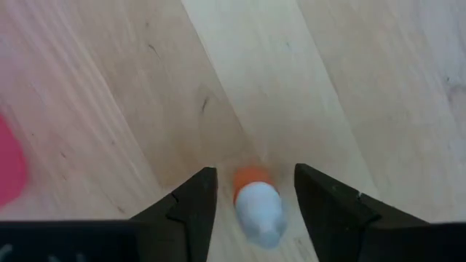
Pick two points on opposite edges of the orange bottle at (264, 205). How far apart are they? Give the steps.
True size ~ 1.8 cm
Opposite edges: (235, 211), (281, 203)
Apparent size = sqrt((281 - 235)**2 + (211 - 203)**2) = 47 px
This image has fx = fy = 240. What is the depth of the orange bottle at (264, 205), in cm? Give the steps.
Depth = focal length * true size / apparent size = 240 * 1.8 / 47 = 9.2 cm
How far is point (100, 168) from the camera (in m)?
0.11
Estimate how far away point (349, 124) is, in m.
0.11
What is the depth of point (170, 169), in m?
0.11
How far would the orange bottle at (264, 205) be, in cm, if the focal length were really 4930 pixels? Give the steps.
Depth = focal length * true size / apparent size = 4930 * 1.8 / 47 = 188.8 cm
